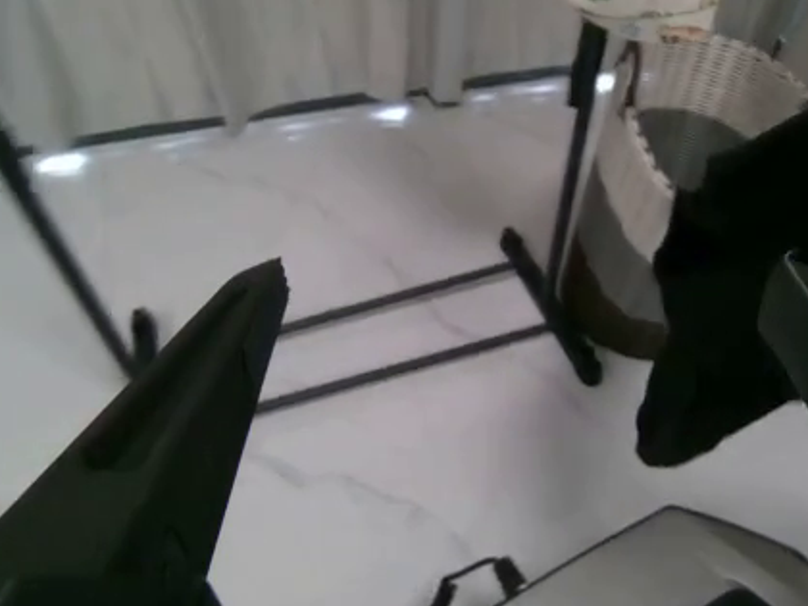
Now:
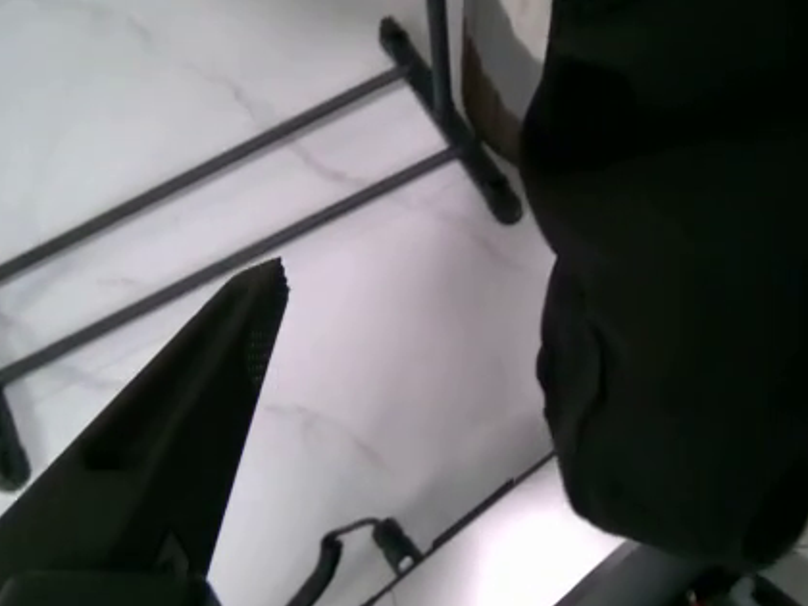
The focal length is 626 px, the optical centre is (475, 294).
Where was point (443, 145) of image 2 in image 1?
[542, 320]
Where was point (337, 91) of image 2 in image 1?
[463, 271]
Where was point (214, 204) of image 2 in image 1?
[360, 335]
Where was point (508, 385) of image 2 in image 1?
[584, 511]
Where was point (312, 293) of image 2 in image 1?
[429, 412]
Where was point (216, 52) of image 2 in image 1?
[376, 232]
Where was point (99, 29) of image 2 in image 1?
[293, 204]
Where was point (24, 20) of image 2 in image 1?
[241, 190]
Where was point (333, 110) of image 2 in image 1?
[460, 283]
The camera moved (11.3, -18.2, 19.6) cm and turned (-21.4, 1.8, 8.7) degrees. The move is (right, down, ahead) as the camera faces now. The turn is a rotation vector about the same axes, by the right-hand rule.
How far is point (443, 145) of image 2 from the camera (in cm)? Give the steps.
Same point in image 1: (542, 320)
Lens distortion: small
Corrected for the turn = (542, 320) rotated by (21.4, -1.8, -8.7) degrees = (510, 70)
Disparity in y = 70 - 145 = -75 px
Pixels from centre = 70 - 294 = -224 px
Depth = (focal length · move down - pixels from centre · move ahead) / disparity = (626 · (-18.2) - (-224) · 19.6) / (-75) = (-11393.2 - (-4390.4)) / (-75) = -7002.8 / (-75) = 93.4 cm
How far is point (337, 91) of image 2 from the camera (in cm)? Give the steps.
Same point in image 1: (463, 271)
Lens distortion: small
Corrected for the turn = (463, 271) rotated by (21.4, -1.8, -8.7) degrees = (419, 27)
Disparity in x = 419 - 337 = 82 px
Pixels from centre = 419 - 475 = -56 px
Depth = (focal length · move right - pixels from centre · move ahead) / disparity = (626 · 11.3 - (-56) · 19.6) / 82 = (7073.8 - (-1097.6)) / 82 = 8171.4 / 82 = 99.7 cm
